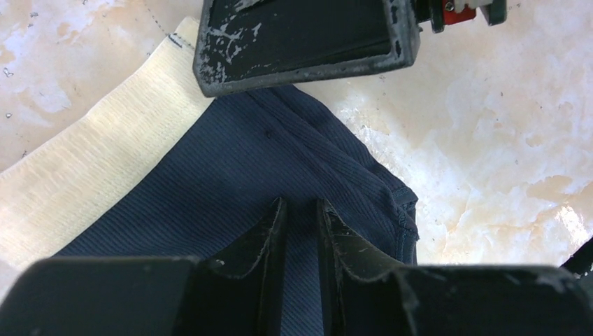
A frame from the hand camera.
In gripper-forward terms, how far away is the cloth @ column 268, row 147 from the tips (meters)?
0.018m

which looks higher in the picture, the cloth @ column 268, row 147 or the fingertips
The cloth @ column 268, row 147

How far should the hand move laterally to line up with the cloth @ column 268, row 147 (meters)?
Left: 0.015m

